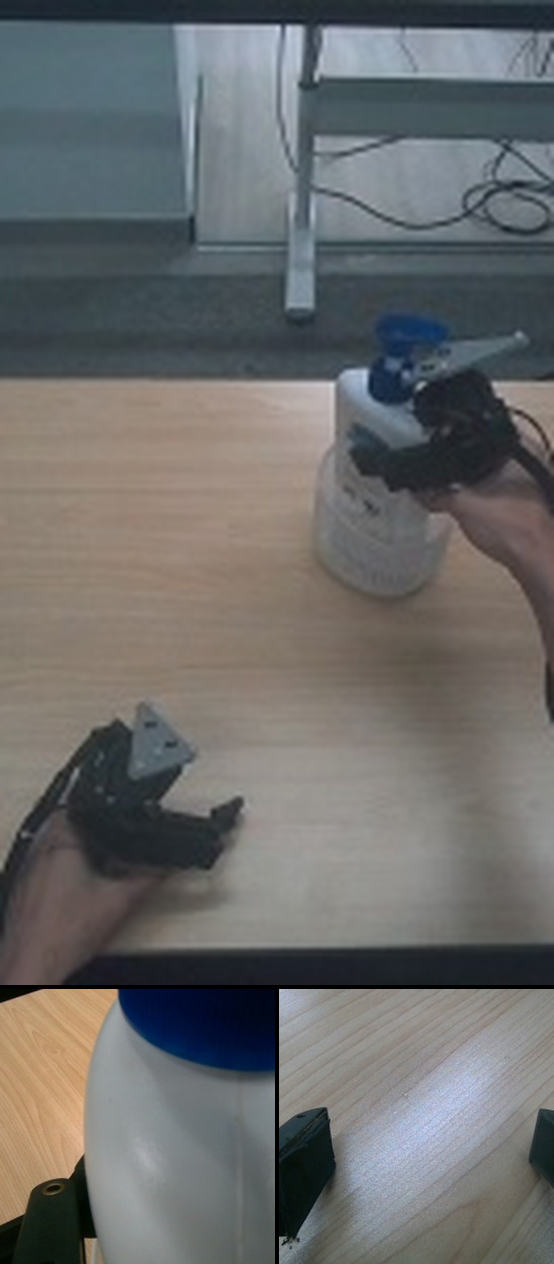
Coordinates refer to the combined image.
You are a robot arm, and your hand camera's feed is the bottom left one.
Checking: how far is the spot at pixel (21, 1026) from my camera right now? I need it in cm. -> About 40.5 centimeters
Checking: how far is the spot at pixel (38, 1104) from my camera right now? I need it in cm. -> About 31.7 centimeters
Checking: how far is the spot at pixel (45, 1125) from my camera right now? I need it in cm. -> About 29.9 centimeters
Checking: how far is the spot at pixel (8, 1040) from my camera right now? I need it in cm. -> About 38.7 centimeters
